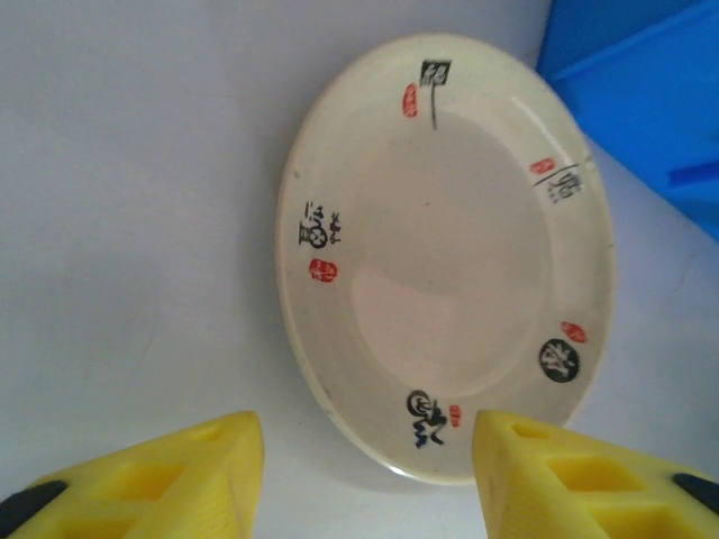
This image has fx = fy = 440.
Input: Checking: how far is pixel <60, 401> from my camera right now?
Output: about 10.4 cm
Input: Length of the straight line joining pixel <19, 55> and pixel <527, 337>?
Output: about 18.4 cm
Input: How far does the camera sit from pixel <527, 337>?
Output: about 17.9 cm
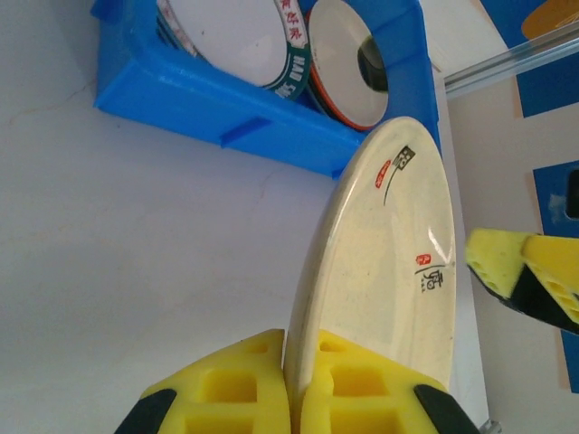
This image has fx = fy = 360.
Input: Checking: how far is pixel <519, 336> from my camera right now?
Output: about 68.2 cm
Input: Length of the straight line joining pixel <81, 287> and pixel <561, 149>?
Output: about 81.2 cm
Input: How far does the camera sit from pixel <81, 287>?
Output: about 21.1 cm
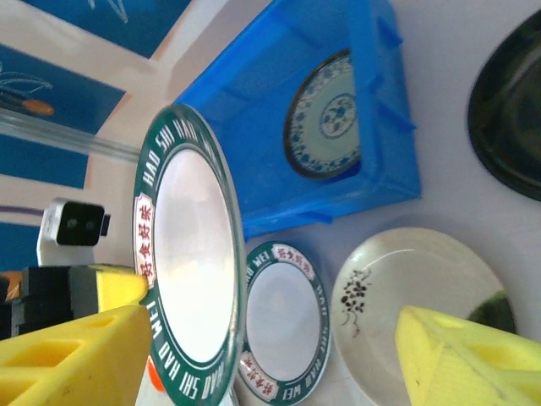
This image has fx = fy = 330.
Input: Checking: how far is pixel <312, 183> from my camera right now?
Output: about 39.2 cm
Input: Length of the straight line joining pixel <117, 353> and pixel <312, 183>?
Output: about 33.3 cm
Input: How far does the camera sit from pixel <420, 121>?
Output: about 30.5 cm
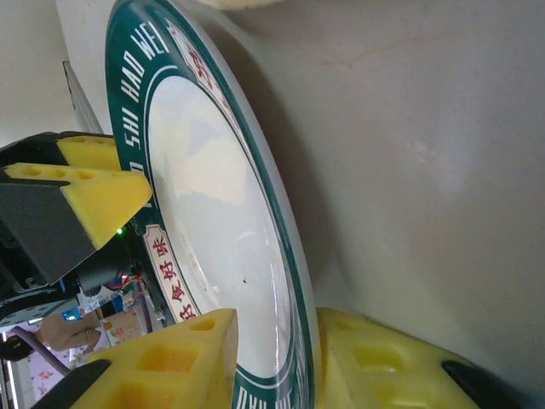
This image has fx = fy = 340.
Input: Checking: how far is pixel <341, 363> from my camera right now?
Output: about 6.3 cm
Input: Length of the straight line joining pixel <342, 141> and pixel <341, 363>?
Output: about 4.4 cm
Input: How far does the camera sit from pixel <123, 329>?
Output: about 58.5 cm
